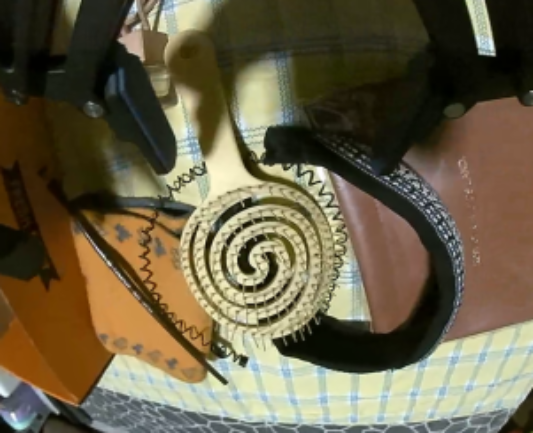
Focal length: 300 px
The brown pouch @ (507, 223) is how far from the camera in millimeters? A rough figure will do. Around 135 mm.
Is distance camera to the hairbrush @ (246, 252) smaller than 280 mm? Yes.
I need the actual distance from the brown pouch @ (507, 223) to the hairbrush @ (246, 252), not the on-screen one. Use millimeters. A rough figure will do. Around 158 mm.
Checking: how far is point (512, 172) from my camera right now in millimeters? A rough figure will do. Around 125 mm.
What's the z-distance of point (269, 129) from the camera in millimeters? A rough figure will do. Around 144 mm.
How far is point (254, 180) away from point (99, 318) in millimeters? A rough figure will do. Around 168 mm.
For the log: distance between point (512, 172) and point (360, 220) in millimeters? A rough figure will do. Around 98 mm.
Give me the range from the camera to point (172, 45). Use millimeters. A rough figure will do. Around 140 mm.
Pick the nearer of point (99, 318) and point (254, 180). Point (254, 180).
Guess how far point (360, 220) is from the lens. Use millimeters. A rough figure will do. Around 160 mm.
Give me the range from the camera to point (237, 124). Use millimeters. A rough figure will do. Around 159 mm.
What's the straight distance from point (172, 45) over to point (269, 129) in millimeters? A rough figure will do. Around 75 mm.
